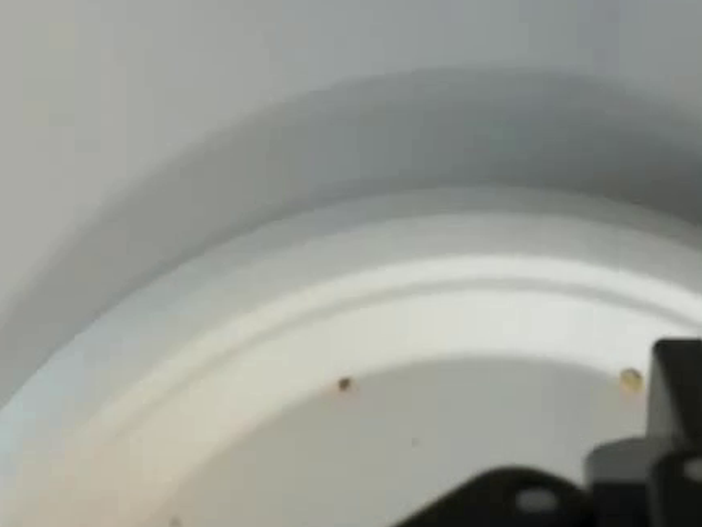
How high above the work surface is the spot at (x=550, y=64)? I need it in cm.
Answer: roughly 0.0 cm
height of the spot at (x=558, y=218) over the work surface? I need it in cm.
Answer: roughly 1.8 cm
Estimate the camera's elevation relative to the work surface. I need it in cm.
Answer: roughly 22.3 cm
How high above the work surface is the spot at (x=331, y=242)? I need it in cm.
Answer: roughly 1.7 cm
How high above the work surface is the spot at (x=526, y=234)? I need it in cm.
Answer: roughly 1.8 cm
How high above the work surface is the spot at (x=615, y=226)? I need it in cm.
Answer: roughly 1.8 cm
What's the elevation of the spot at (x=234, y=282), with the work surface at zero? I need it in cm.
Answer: roughly 1.7 cm
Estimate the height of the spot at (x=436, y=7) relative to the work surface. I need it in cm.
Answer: roughly 0.0 cm
